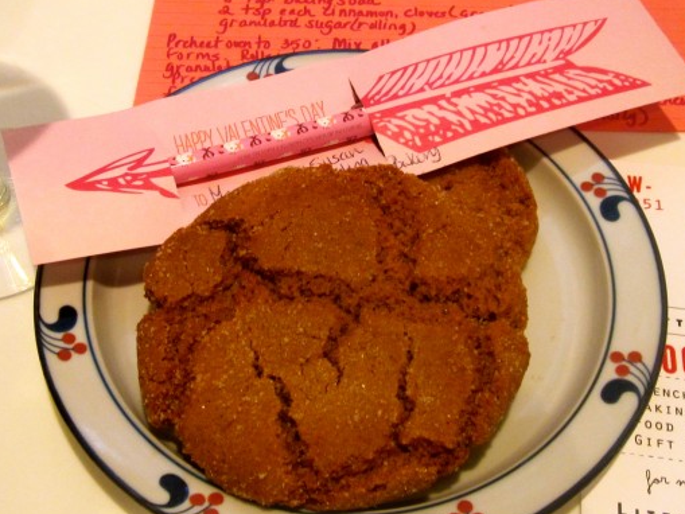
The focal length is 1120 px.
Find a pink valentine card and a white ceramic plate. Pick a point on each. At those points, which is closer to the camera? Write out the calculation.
Pink valentine card: pixel (339, 119), depth ≈ 29.6 cm
White ceramic plate: pixel (498, 483), depth ≈ 23.1 cm
Depths: 23.1 < 29.6
Answer: white ceramic plate
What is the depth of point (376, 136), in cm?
29.5
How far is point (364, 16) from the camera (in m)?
0.358
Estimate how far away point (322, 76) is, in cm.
30.4
